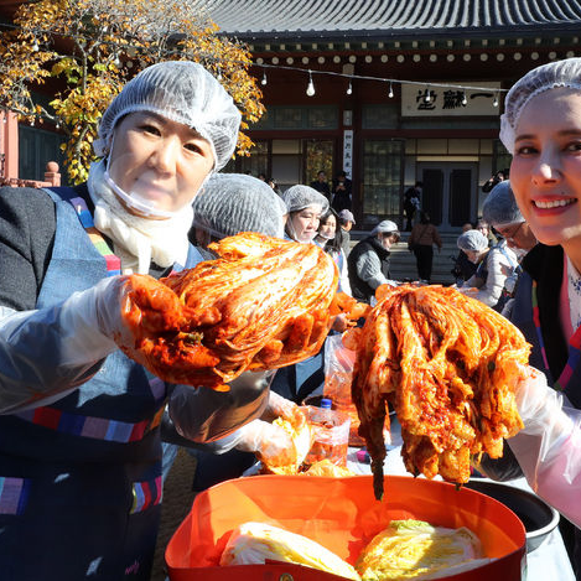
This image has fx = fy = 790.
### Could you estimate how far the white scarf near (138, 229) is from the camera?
About 110.6 cm.

